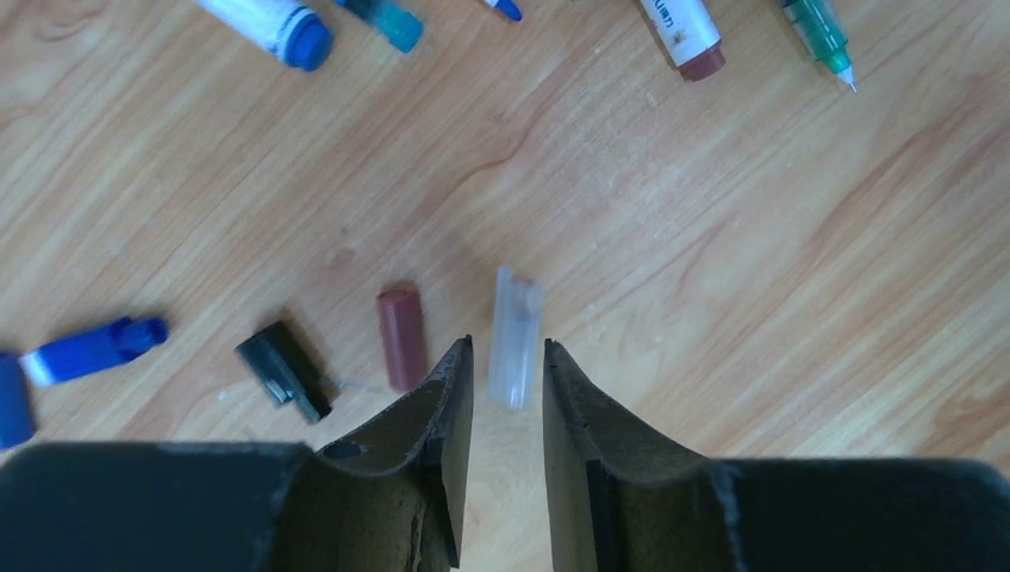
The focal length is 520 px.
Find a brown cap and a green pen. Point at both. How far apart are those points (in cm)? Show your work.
Brown cap: at (401, 327), depth ≈ 15.6 cm
Green pen: at (815, 32), depth ≈ 14.0 cm
Offset across the image ≈ 14.2 cm
Depth offset = 15.6 − 14.0 = 1.6 cm
Straight-line distance = √(offset across the image² + depth offset²) = √(14.2² + 1.6²) = 14.3 cm
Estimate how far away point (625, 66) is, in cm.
14.6
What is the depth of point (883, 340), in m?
0.173
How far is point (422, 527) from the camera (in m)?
0.061
